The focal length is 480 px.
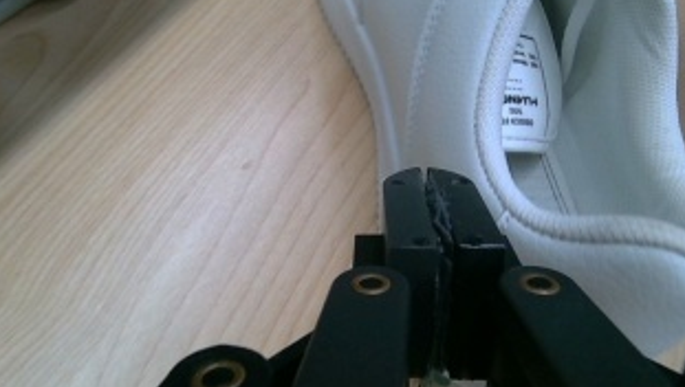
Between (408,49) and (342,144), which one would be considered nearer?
(408,49)

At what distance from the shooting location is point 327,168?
197mm

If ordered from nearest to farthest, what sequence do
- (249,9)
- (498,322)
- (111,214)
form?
(498,322) < (111,214) < (249,9)

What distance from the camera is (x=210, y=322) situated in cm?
15.9

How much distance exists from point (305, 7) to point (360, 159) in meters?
0.086

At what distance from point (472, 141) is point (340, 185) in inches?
2.91

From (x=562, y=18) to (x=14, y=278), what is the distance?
0.689 ft

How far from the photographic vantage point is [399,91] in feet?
0.574

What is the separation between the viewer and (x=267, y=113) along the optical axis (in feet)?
0.664

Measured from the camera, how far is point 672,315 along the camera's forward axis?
0.312 ft

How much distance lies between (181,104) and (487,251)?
0.493ft

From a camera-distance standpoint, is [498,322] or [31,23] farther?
[31,23]

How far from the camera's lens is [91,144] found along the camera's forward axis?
17.8cm

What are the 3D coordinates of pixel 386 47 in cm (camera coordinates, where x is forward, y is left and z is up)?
(18.6, -1.7, 5.7)

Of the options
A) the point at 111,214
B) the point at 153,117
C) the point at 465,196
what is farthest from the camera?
the point at 153,117

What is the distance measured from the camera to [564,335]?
61 millimetres

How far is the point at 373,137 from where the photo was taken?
21.0 cm

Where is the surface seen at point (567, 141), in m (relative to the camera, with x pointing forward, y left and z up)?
(0.176, -0.086, 0.020)

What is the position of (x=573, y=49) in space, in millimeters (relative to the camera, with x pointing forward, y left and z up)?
(174, -87, 54)

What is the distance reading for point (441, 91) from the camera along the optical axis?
14.7cm

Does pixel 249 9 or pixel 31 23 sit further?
pixel 249 9

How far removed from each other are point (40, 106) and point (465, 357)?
172mm

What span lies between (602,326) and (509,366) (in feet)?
0.058
